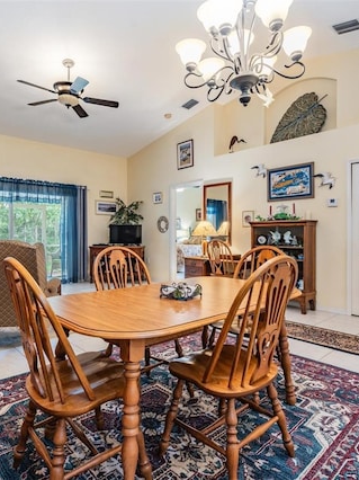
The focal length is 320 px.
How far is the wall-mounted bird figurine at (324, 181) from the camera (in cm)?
425.0
